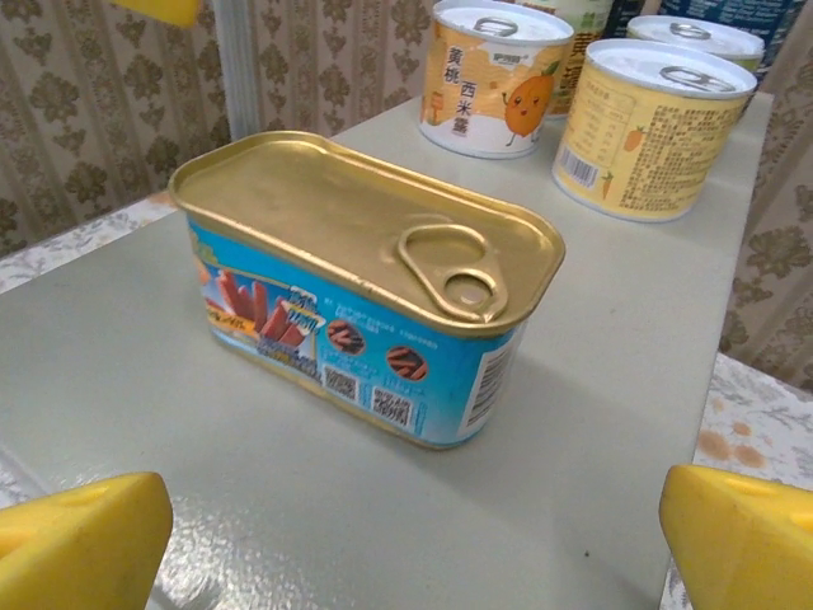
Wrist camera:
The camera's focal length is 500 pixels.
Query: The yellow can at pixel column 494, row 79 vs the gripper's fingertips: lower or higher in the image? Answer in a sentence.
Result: The yellow can at pixel column 494, row 79 is higher in the image.
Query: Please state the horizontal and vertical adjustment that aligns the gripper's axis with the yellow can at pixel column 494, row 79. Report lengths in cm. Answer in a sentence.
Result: The alignment correction needed for the yellow can at pixel column 494, row 79 in the tool frame is 4.3 centimeters to the right and 6.9 centimeters up.
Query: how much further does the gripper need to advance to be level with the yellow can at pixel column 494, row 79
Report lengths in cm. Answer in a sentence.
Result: In the pointing direction, the distance still to close between the jaws and the yellow can at pixel column 494, row 79 is 20.4 centimeters.
